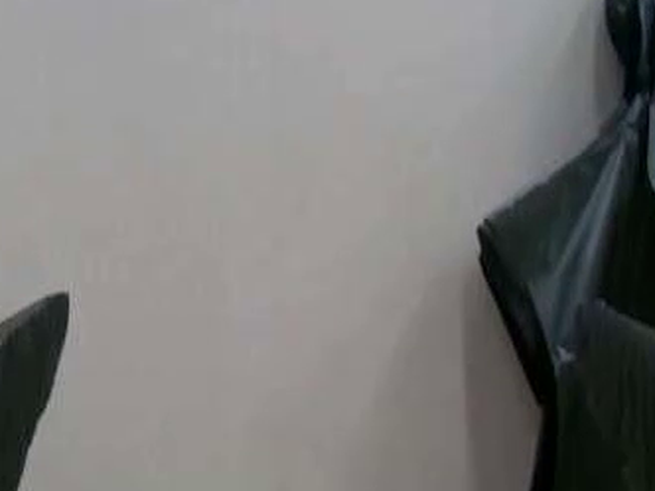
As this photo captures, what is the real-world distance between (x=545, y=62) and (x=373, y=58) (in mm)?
116

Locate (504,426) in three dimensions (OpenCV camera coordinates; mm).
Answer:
(130, 101, 485)

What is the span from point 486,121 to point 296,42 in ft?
0.442

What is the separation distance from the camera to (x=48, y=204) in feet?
1.392

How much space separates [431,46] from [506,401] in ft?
0.653

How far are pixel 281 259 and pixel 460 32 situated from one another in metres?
0.164

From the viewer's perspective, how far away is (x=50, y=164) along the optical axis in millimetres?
422

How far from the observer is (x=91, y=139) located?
42.3cm

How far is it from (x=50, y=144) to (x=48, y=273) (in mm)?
66

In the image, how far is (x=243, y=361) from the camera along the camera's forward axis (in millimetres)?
454

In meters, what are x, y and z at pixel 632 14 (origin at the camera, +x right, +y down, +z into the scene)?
(0.190, -0.108, 0.434)

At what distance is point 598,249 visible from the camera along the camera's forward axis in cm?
40.9

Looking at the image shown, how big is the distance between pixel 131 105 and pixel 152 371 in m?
0.139

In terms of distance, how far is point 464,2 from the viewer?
0.444 meters

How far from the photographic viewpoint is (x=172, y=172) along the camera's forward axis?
17.03 inches

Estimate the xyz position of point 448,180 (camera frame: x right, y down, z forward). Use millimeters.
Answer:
(82, -33, 457)

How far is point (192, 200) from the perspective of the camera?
43.6 centimetres

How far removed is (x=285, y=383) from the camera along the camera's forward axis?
0.460 m
